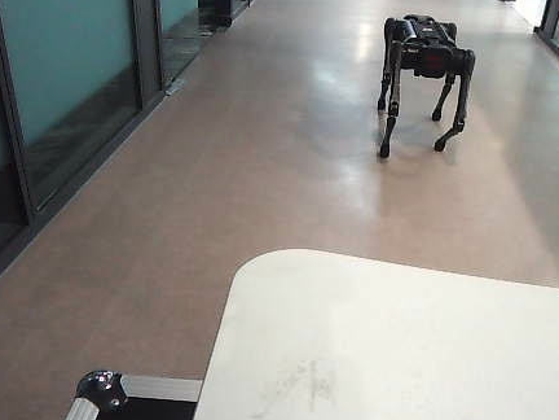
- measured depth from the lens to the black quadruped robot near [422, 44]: 242.9 cm
